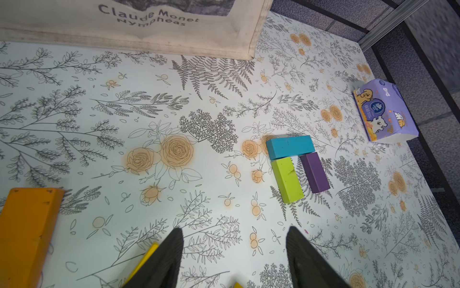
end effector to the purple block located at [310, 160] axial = 16.7 centimetres
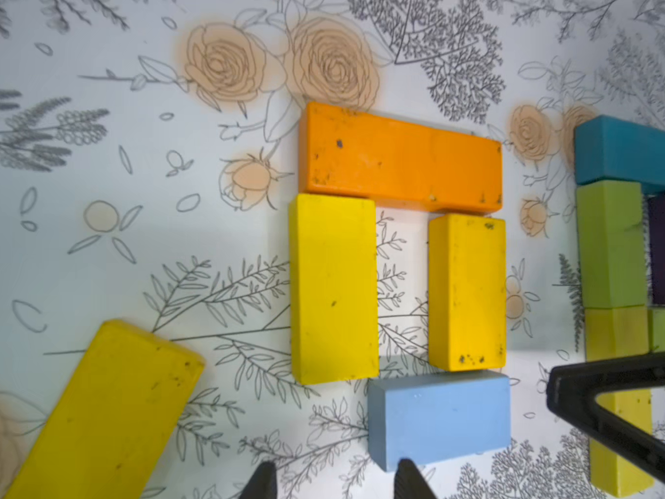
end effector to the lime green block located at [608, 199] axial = 10.3 centimetres
